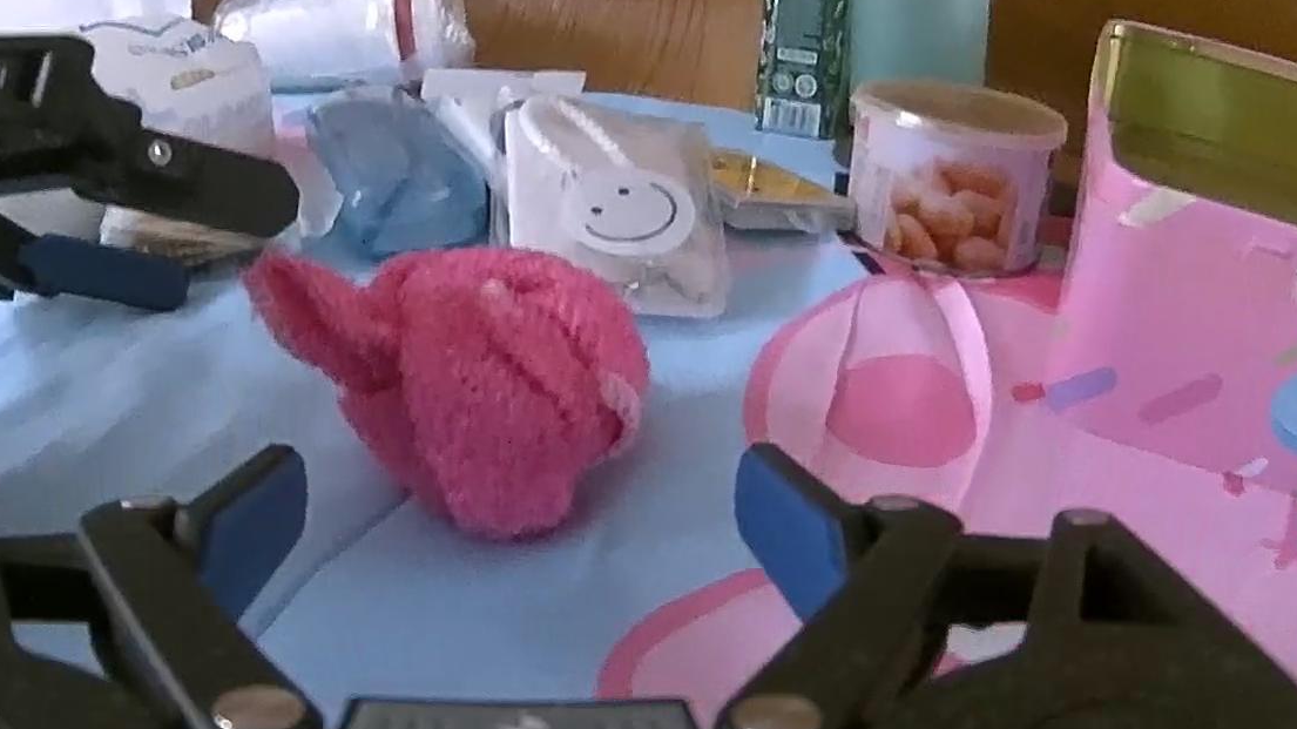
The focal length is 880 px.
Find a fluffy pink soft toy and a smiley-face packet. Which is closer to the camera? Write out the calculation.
Fluffy pink soft toy: pixel (499, 383), depth ≈ 16.6 cm
Smiley-face packet: pixel (620, 216), depth ≈ 26.8 cm
Compare the depths: 16.6 < 26.8
Answer: fluffy pink soft toy
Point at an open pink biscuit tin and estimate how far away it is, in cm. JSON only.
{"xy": [1265, 309], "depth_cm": 15.4}
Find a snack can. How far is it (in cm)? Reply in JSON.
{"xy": [951, 177], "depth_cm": 27.5}
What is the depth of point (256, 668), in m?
0.061
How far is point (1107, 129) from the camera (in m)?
0.205
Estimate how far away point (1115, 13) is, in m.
0.400
